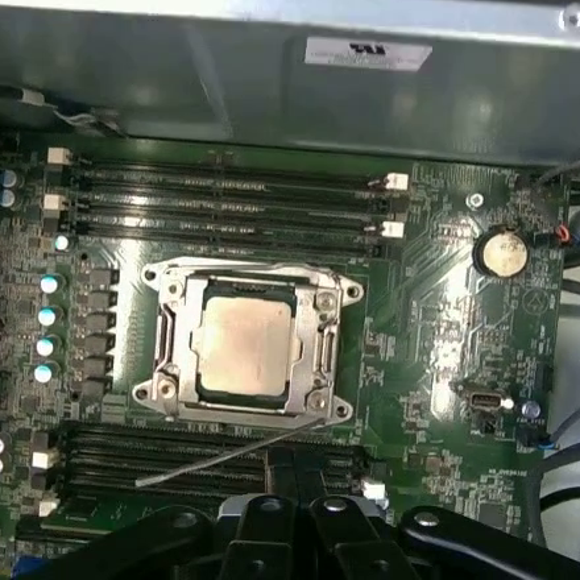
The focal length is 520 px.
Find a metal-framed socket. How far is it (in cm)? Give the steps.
Location: (174, 344)
Endpoints: (156, 338), (336, 352)
Span in the image = √((336 − 156)² + (352 − 338)²) = 181 px
Physical span ≈ 8.3 cm
Distance = focal length × physical span ÷ span in the image = 520 × 8.3 ÷ 181 = 23.8 cm
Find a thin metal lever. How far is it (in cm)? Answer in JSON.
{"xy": [226, 454], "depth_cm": 24.7}
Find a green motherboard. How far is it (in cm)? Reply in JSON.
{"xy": [435, 344], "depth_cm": 24.6}
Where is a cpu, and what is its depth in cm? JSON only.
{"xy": [244, 349], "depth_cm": 23.9}
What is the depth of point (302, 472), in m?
0.14
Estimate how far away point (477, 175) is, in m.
0.24
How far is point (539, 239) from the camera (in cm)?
24.2
